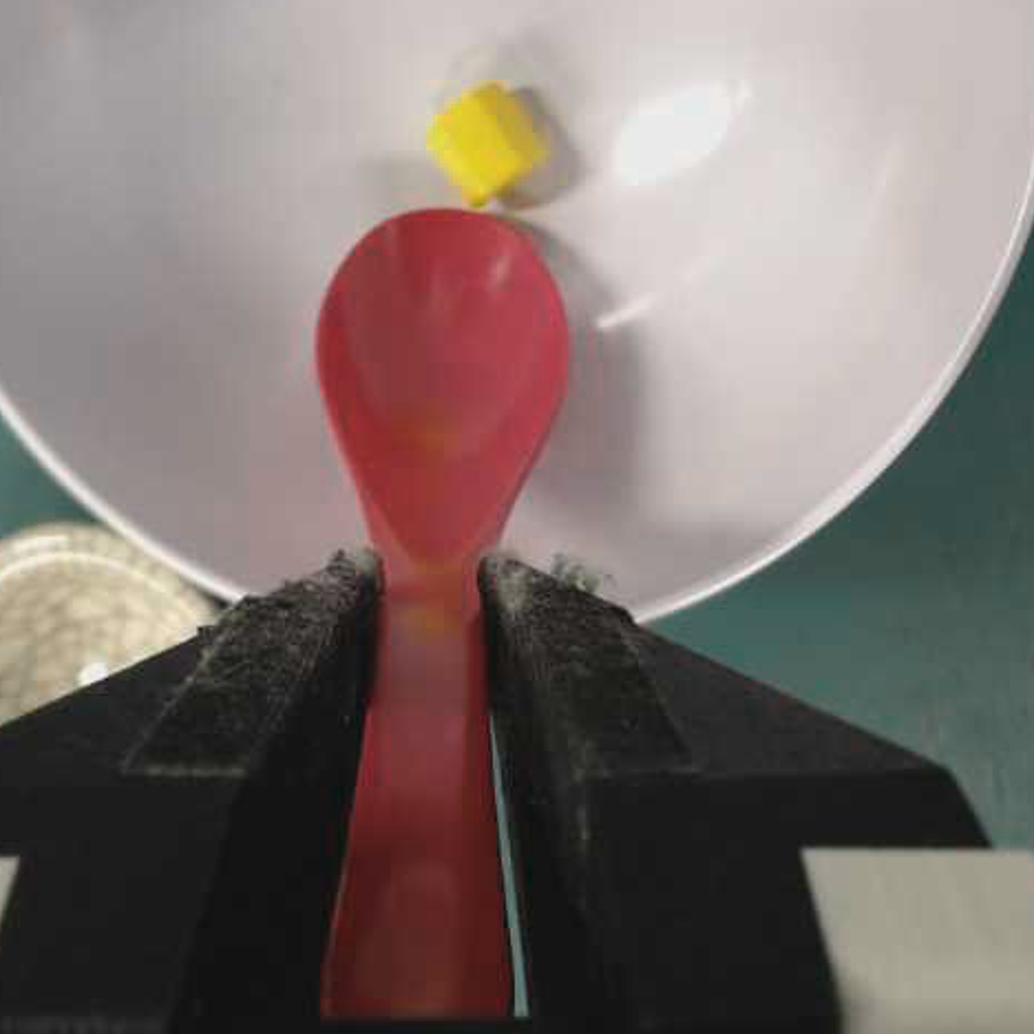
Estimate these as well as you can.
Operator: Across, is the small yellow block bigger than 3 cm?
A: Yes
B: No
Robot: B: No
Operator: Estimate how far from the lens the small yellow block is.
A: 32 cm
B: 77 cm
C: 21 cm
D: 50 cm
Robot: C: 21 cm
